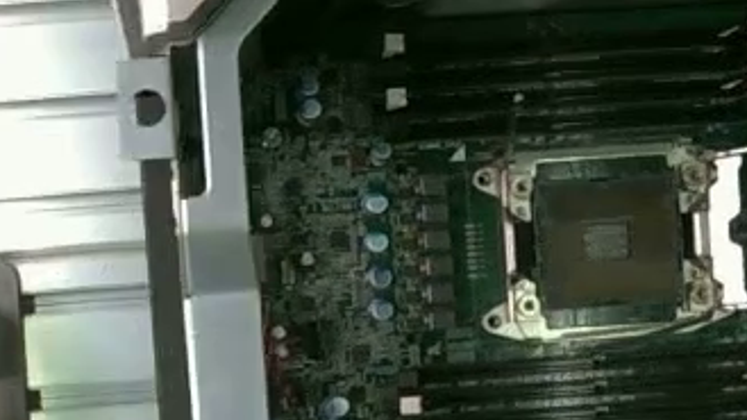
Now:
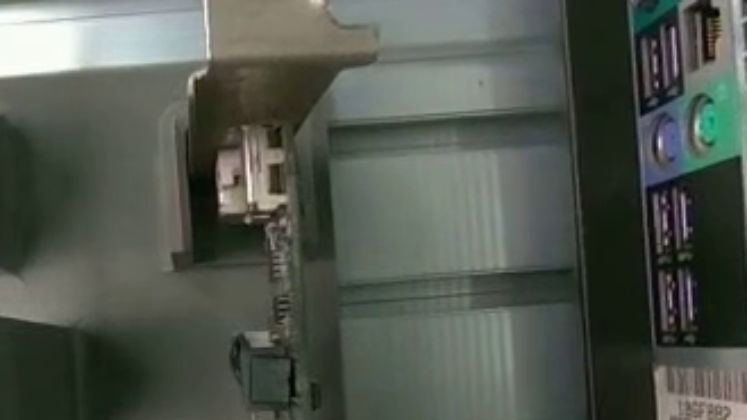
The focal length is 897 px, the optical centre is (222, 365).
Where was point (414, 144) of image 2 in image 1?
[73, 305]
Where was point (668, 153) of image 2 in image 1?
hidden
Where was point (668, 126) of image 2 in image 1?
hidden
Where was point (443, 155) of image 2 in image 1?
[91, 312]
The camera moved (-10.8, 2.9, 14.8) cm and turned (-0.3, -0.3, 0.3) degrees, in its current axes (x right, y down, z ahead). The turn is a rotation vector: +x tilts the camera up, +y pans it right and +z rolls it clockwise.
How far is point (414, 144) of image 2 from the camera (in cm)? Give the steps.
Same point in image 1: (73, 305)
Lens distortion: small
Corrected for the turn = (73, 305) rotated by (0.3, 0.3, -0.3) degrees = (77, 301)
Disparity in x = 77 - 414 = -337 px
Pixels from centre = 77 - 222 = -145 px
Depth = (focal length * move right - pixels from centre * move ahead) / disparity = (897 * (-10.8) - (-145) * 14.8) / (-337) = (-9687.6 - (-2146)) / (-337) = -7541.6 / (-337) = 22.4 cm
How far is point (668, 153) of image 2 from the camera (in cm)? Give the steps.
Same point in image 1: hidden, so can't triangulate
Depth ≈ 19.5 cm
